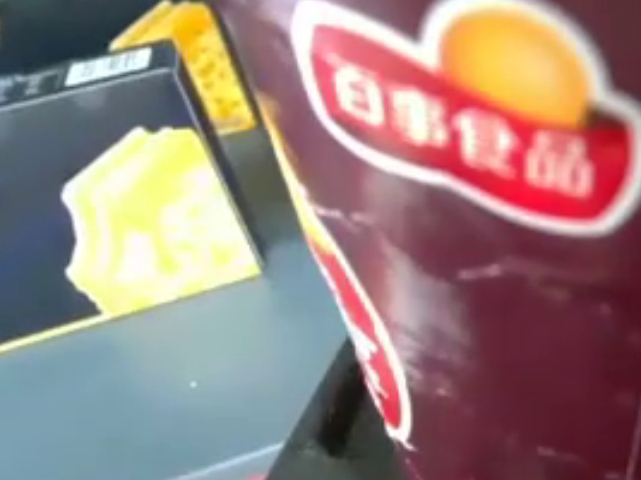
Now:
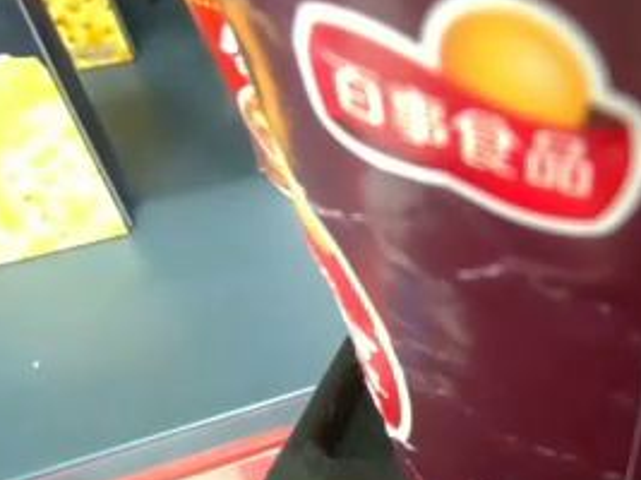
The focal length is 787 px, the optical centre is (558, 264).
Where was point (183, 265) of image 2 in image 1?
[308, 299]
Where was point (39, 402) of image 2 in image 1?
[196, 416]
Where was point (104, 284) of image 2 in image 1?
[243, 317]
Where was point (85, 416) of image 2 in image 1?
[233, 427]
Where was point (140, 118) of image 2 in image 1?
[264, 175]
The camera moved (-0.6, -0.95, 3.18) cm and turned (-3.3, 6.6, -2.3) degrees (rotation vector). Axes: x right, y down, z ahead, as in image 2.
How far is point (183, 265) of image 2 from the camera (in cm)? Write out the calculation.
Same point in image 1: (308, 299)
Lens distortion: small
With the camera's turn undone = (308, 299) rotated by (3.3, -6.6, 2.3) degrees = (204, 242)
Shift in y = 242 - 265 = -23 px
Pixels from centre = 242 - 264 = -22 px
Depth = (focal length × move down - pixels from centre × move ahead) / shift = (787 × (-0.95) - (-22) × 3.18) / (-23) = (-747.65 - (-69.96)) / (-23) = -677.69 / (-23) = 29.5 cm
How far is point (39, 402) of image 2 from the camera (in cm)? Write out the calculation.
Same point in image 1: (196, 416)
Lens distortion: too large to triangulate
Depth by eye ≈ 25.2 cm
